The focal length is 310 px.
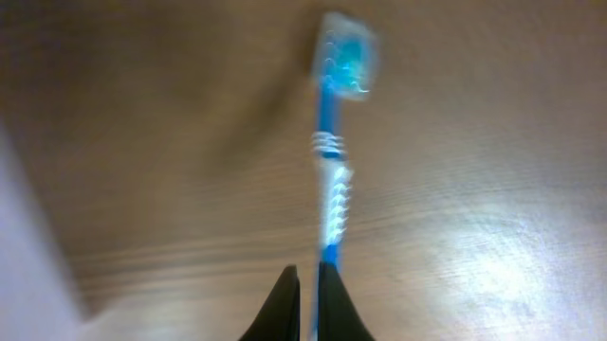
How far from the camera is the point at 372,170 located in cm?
17.9

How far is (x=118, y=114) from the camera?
18.5cm

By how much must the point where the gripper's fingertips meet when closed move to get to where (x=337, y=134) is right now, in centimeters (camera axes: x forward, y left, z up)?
(8.0, -2.1, 5.5)

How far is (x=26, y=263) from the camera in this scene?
222mm

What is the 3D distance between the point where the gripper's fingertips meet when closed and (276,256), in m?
0.110

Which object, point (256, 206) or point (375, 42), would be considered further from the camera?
point (256, 206)

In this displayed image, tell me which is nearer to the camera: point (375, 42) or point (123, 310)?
point (375, 42)

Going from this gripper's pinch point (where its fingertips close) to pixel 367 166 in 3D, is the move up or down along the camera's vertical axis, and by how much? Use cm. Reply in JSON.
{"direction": "up", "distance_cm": 3.7}

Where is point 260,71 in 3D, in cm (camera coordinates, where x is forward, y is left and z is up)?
(17.0, 2.2, 5.4)

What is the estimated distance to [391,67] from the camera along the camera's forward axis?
6.41 inches

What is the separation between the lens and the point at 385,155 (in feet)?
0.577

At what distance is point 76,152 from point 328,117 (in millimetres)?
161

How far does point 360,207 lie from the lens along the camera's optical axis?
0.611ft

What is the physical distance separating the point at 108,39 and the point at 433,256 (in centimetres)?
23.1

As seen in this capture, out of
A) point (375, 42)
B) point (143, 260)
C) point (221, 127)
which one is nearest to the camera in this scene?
point (375, 42)

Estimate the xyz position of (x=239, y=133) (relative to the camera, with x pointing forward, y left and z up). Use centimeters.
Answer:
(18.1, 3.6, 2.1)

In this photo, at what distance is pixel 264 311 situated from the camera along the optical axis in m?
0.066

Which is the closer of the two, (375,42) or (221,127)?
(375,42)

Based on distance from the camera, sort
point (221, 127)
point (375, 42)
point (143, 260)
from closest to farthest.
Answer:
point (375, 42), point (221, 127), point (143, 260)

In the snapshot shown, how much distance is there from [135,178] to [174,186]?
0.027m

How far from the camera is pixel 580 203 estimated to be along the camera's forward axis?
172 millimetres

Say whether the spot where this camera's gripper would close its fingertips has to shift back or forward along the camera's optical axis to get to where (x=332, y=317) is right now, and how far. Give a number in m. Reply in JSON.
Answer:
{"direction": "back", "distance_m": 0.032}

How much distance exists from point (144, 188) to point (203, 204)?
40 mm

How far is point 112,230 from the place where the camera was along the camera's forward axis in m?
0.208

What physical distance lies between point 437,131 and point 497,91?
3.5 centimetres

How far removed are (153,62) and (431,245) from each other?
0.646 feet

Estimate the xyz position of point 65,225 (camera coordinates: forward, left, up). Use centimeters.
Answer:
(21.1, 16.3, -3.9)
